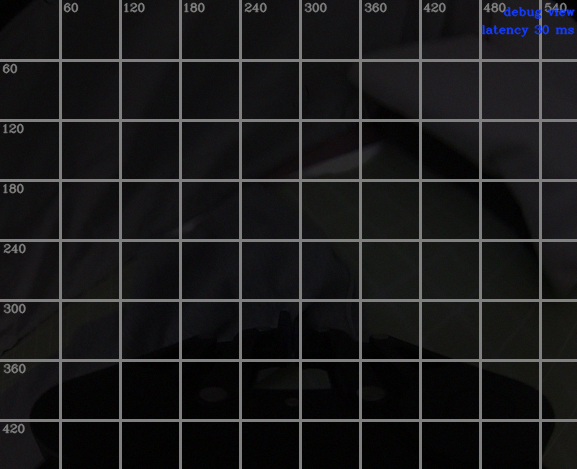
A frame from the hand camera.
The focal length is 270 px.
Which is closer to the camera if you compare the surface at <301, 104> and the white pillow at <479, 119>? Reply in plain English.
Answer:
Closer: the white pillow at <479, 119>
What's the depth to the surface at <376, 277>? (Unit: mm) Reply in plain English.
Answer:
Close to 203 millimetres.
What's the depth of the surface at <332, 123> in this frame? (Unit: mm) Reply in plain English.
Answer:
295 millimetres or so.
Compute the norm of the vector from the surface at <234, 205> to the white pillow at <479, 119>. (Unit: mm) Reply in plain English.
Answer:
Just about 249 millimetres.
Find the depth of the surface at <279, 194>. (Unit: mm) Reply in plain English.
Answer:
About 296 millimetres from the camera.
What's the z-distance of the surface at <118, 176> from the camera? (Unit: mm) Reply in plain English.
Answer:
The surface at <118, 176> sits about 226 millimetres away.
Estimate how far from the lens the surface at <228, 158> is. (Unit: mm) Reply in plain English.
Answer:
Around 267 millimetres.
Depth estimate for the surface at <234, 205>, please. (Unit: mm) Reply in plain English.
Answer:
Roughly 281 millimetres.
